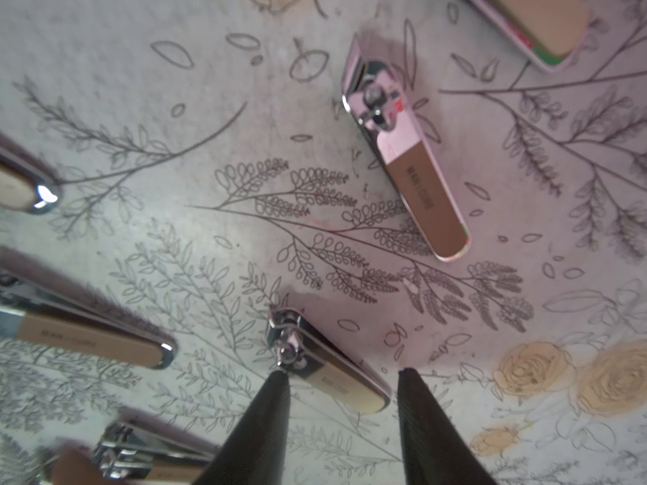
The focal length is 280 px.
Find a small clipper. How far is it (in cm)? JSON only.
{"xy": [375, 103], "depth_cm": 6.1}
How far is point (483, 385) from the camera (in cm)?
11.2
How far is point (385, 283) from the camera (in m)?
0.09
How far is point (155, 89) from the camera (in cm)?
6.8
